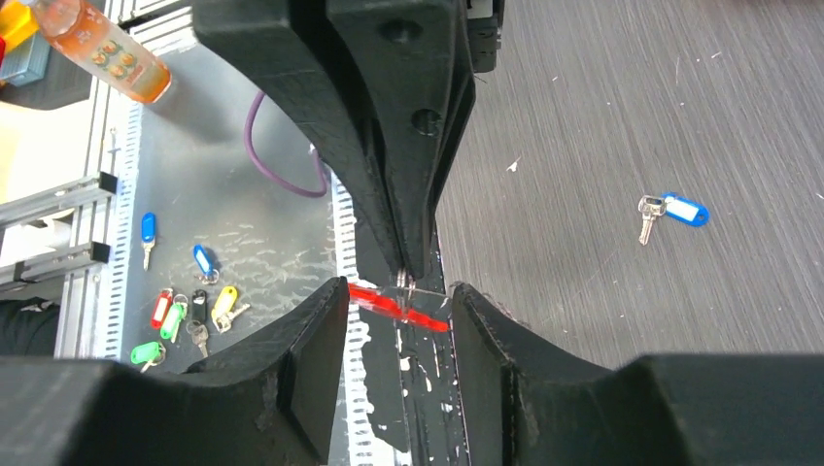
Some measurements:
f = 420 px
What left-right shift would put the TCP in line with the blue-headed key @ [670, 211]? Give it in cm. Right: 27.1 cm
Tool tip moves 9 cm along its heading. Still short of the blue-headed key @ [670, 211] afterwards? Yes
